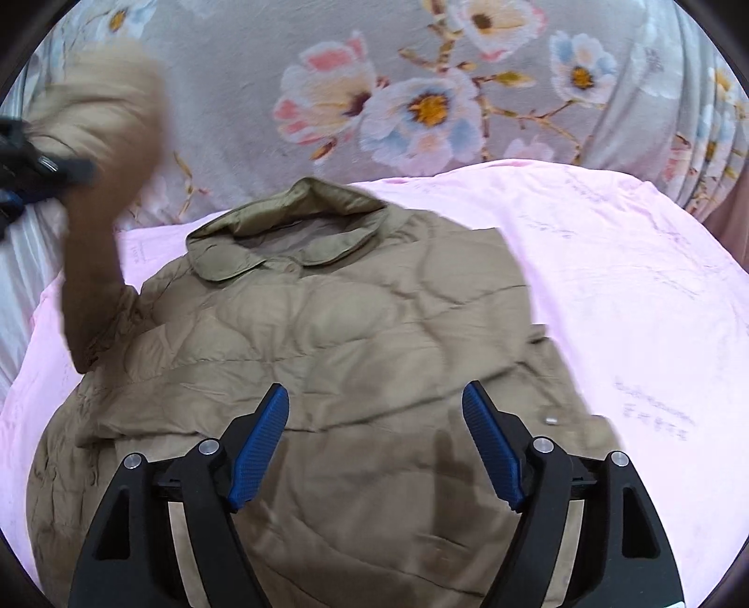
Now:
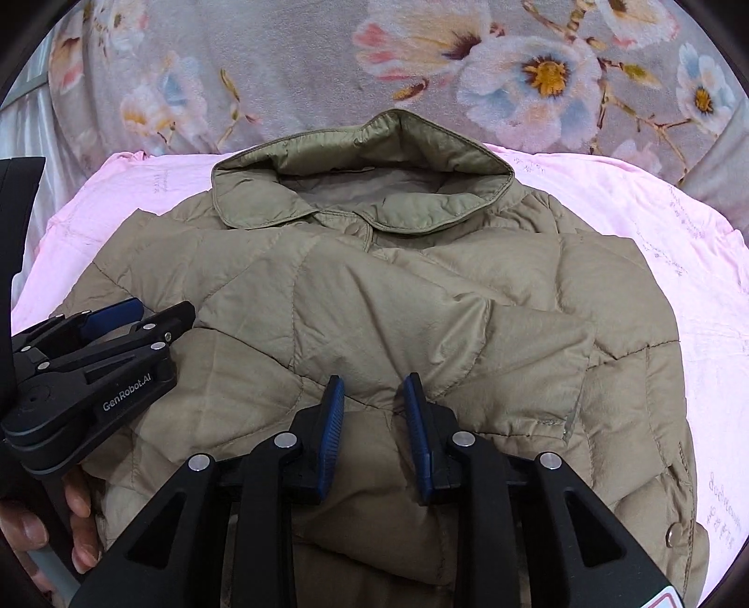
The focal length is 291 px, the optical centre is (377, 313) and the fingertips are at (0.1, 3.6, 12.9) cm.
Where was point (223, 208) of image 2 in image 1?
[199, 268]
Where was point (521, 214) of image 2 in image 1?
[404, 232]
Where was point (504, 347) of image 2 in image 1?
[374, 318]
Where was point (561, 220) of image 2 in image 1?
[436, 229]
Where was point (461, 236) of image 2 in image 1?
[361, 257]
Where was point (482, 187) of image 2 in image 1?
[370, 221]
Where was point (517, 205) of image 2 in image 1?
[401, 226]
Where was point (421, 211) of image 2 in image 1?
[329, 248]
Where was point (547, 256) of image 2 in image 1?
[411, 256]
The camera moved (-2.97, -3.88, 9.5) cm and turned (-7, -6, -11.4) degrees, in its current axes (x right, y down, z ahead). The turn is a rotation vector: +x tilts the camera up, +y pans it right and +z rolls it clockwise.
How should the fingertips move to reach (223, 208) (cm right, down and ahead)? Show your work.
Match in image 1: (199, 268)
Lens distortion: too large to triangulate
Depth by eye ~ 21.7 cm
Right of the camera ~ -13.5 cm
Down from the camera ~ -9.2 cm
From the fingertips = (right, down, depth) - fingertips = (-13.5, -9.2, 21.7) - (0.1, 3.6, 12.9) = (-13.6, -12.8, 8.8) cm
Is that point where the fingertips would close? no
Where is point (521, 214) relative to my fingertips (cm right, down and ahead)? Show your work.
Match in image 1: (404, 232)
Lens distortion: too large to triangulate
Depth by eye ~ 19.1 cm
Right of the camera ~ 10.9 cm
Down from the camera ~ -7.5 cm
From the fingertips = (right, down, depth) - fingertips = (10.9, -7.5, 19.1) - (0.1, 3.6, 12.9) = (10.8, -11.1, 6.2) cm
Is that point where the fingertips would close? no
